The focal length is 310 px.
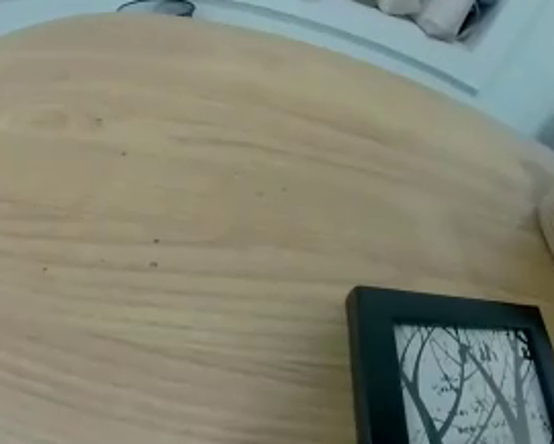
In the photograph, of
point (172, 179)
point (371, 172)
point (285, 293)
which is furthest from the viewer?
point (371, 172)

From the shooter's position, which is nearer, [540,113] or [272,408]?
[272,408]

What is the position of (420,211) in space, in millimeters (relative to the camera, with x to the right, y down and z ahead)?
(86, -9, 179)

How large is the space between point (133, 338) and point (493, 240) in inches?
8.27

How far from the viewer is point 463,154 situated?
0.238m

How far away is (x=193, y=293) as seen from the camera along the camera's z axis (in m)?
0.130

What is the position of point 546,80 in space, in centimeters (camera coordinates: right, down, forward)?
(84.2, -55.4, 78.0)

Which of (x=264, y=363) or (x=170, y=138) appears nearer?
(x=264, y=363)

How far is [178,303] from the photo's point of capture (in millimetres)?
126

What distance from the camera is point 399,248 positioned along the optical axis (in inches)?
6.18

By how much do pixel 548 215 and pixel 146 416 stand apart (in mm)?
280

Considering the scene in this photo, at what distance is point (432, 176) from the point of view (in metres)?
0.206

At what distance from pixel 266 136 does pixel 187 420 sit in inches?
6.39

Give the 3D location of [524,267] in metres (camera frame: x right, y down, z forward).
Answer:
(0.163, 0.023, 0.161)

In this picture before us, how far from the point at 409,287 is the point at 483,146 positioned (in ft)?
0.684

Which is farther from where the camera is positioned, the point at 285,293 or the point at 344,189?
the point at 344,189

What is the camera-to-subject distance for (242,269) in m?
0.139

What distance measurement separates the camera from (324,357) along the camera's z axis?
11.5 cm

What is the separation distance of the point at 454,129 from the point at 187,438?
1.019ft

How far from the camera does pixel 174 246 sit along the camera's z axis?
14.4 cm

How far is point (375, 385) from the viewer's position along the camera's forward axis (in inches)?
4.09

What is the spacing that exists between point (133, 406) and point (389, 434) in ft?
0.301

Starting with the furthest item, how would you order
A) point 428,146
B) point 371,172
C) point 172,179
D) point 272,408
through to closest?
point 428,146 → point 371,172 → point 172,179 → point 272,408
